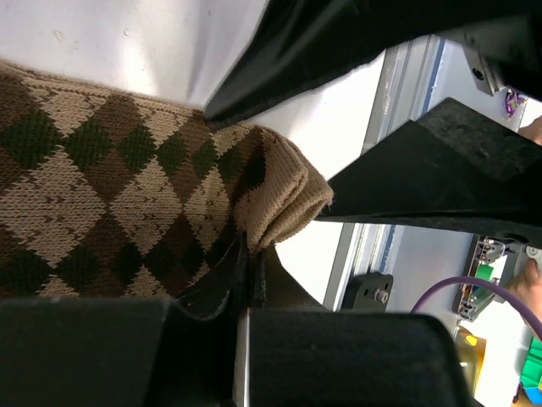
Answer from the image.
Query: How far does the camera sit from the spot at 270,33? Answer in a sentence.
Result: I'd say 10.1 cm.
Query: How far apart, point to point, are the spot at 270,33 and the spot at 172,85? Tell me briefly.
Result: Looks like 4.1 cm.
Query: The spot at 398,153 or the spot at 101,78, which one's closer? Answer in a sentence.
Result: I'd say the spot at 101,78.
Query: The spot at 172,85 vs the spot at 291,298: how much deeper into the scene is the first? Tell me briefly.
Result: Around 3.8 cm, I think.
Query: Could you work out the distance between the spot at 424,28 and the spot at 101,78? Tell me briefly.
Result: About 9.1 cm.
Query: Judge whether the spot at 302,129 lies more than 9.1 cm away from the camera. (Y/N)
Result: Y.
